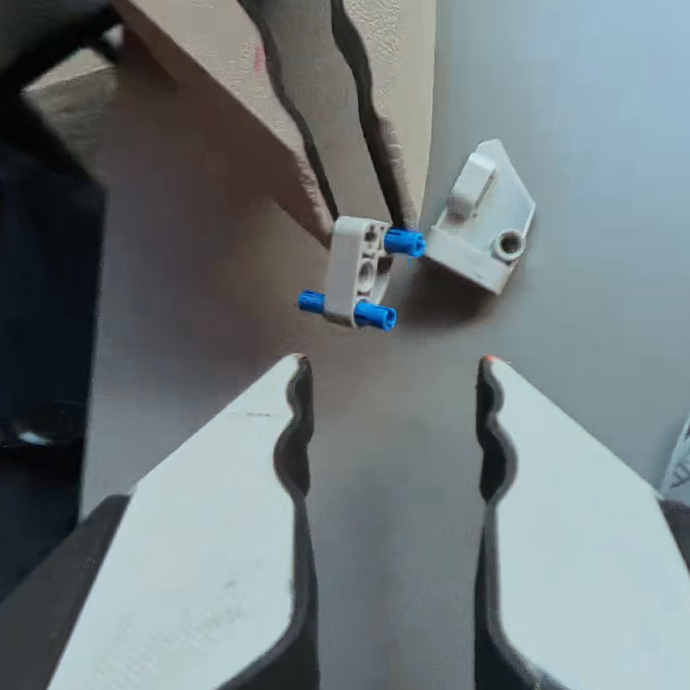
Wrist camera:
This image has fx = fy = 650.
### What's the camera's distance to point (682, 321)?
15.1 cm

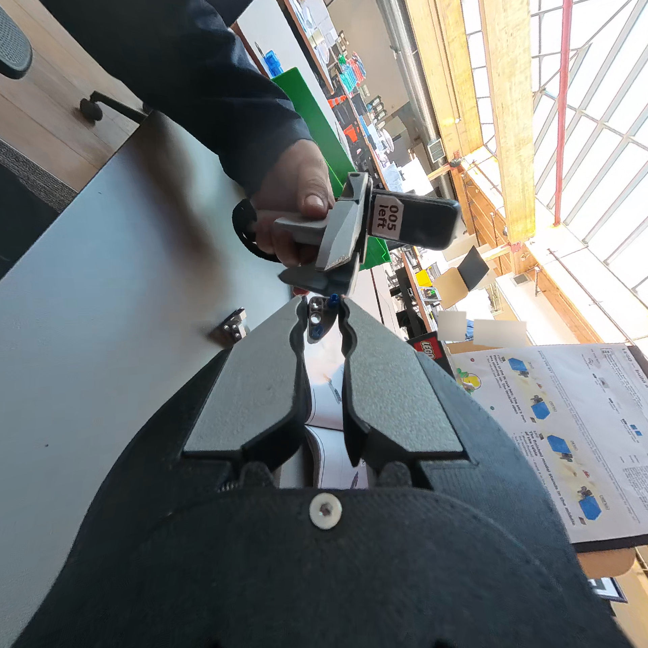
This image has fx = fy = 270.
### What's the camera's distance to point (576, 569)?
4.6 cm

